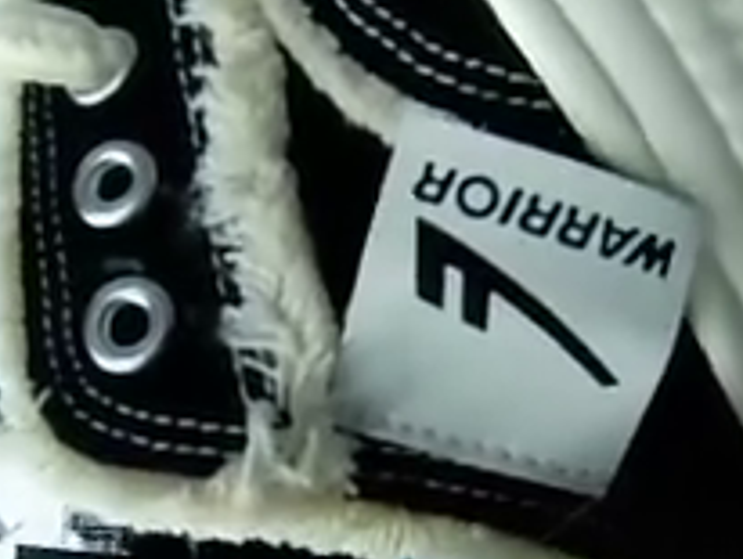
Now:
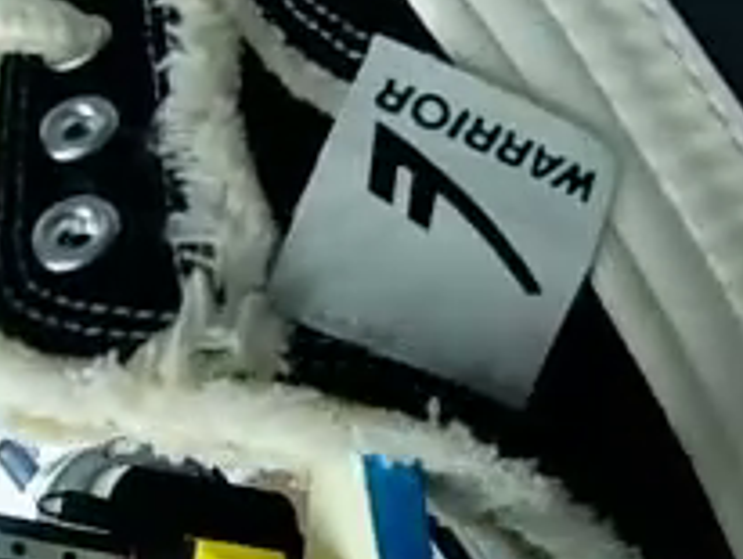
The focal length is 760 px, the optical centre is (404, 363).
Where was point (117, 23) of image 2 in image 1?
[142, 39]
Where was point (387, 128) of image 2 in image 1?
moved
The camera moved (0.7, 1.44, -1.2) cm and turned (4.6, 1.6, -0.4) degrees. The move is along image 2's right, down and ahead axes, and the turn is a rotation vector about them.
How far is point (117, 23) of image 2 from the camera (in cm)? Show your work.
Same point in image 1: (142, 39)
Lens distortion: too large to triangulate
Estimated depth: about 10.4 cm
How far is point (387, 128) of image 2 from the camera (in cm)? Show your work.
Same point in image 1: it moved, so can't triangulate
Estimated depth: about 9.1 cm
